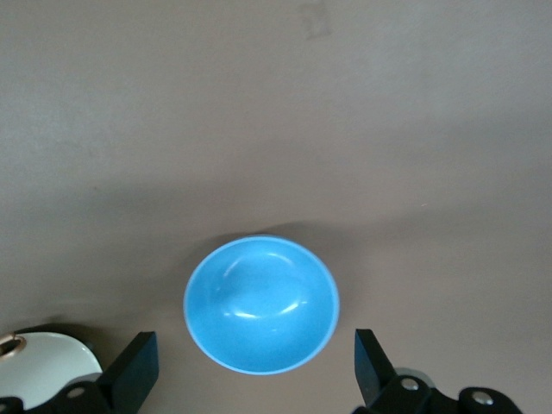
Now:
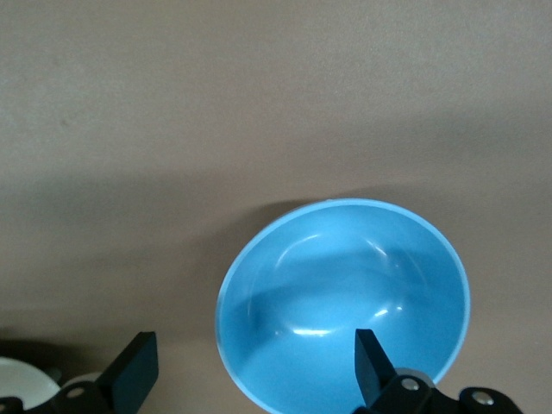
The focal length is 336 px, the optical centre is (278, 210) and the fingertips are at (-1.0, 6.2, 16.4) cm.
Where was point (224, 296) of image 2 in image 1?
[190, 287]
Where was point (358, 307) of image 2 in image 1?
[279, 300]
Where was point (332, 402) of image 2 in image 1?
[264, 361]
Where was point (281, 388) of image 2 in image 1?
[227, 350]
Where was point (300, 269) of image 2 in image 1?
[242, 273]
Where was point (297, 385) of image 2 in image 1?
[238, 349]
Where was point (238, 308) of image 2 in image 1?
[199, 295]
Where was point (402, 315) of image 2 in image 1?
[306, 306]
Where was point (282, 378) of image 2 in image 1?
[231, 345]
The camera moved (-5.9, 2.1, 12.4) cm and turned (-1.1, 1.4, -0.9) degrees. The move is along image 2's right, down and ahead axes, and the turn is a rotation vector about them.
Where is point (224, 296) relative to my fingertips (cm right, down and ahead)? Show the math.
In image 1: (190, 287)
Lens distortion: small
With the camera's turn undone = (190, 287) rotated by (1.1, -1.4, 0.9) degrees = (180, 279)
Parallax in x = 180 - 224 = -44 px
Pixels from centre = 180 - 278 = -98 px
Depth = (focal length * move right - pixels from centre * move ahead) / parallax = (336 * (-5.9) - (-98) * 12.4) / (-44) = (-1982.4 - (-1215.2)) / (-44) = -767.2 / (-44) = 17.4 cm
Right of the camera = (x - centre x) * depth / focal length = (224 - 278) * 17.4 / 336 = -2.8 cm
Down from the camera = (y - centre y) * depth / focal length = (296 - 210) * 17.4 / 336 = 4.5 cm
From the fingertips = (right, down, depth) - fingertips = (-2.8, 4.5, 17.4) - (-1.0, 6.2, 16.4) = (-1.8, -1.7, 1.0) cm
If I closed now, would that point be between the fingertips? maybe
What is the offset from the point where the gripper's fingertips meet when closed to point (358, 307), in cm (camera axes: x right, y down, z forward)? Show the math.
In image 1: (279, 300)
Lens distortion: small
With the camera's turn undone = (279, 300) rotated by (1.1, -1.4, 0.9) degrees = (269, 293)
Parallax in x = 269 - 358 = -89 px
Pixels from centre = 269 - 278 = -9 px
Depth = (focal length * move right - pixels from centre * move ahead) / parallax = (336 * (-5.9) - (-9) * 12.4) / (-89) = (-1982.4 - (-111.6)) / (-89) = -1870.8 / (-89) = 21.0 cm
Right of the camera = (x - centre x) * depth / focal length = (358 - 278) * 21.0 / 336 = 5.0 cm
Down from the camera = (y - centre y) * depth / focal length = (307 - 210) * 21.0 / 336 = 6.1 cm
From the fingertips = (right, down, depth) - fingertips = (5.0, 6.1, 21.0) - (-1.0, 6.2, 16.4) = (6.0, -0.1, 4.6) cm
If I closed now, would that point be between the fingertips? no
